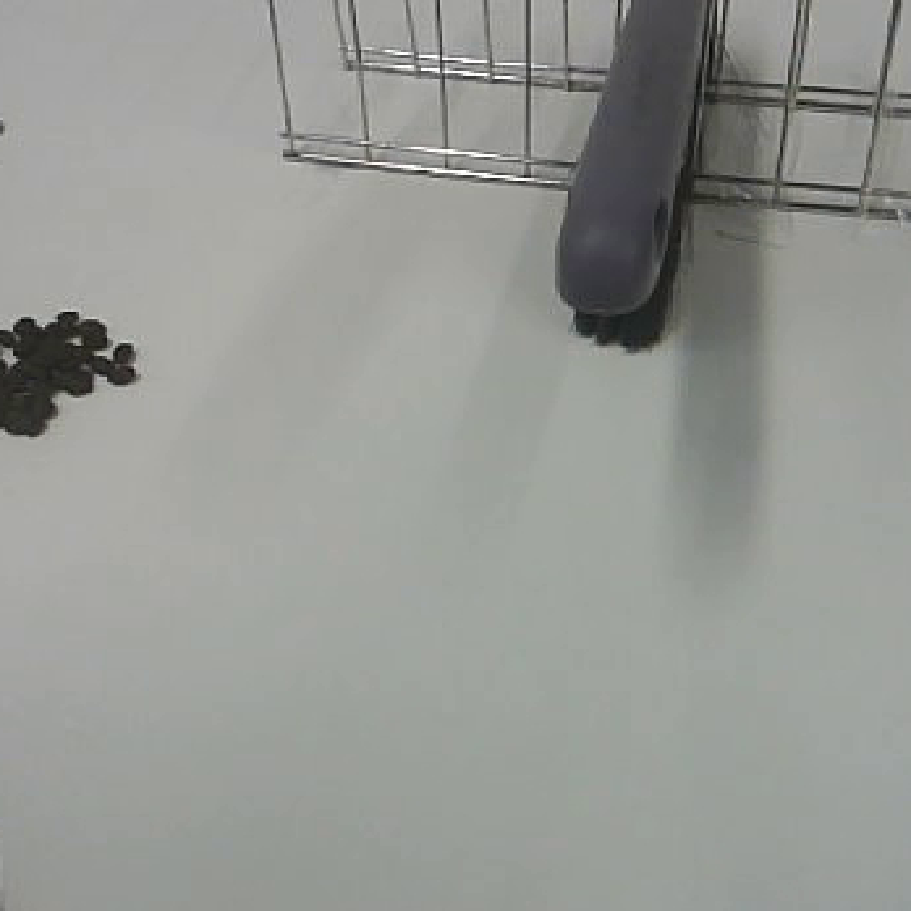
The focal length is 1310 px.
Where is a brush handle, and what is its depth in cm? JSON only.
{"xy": [616, 229], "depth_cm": 34.1}
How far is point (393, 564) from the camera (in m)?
0.444
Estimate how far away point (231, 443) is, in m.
0.482
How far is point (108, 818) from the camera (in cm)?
38.4
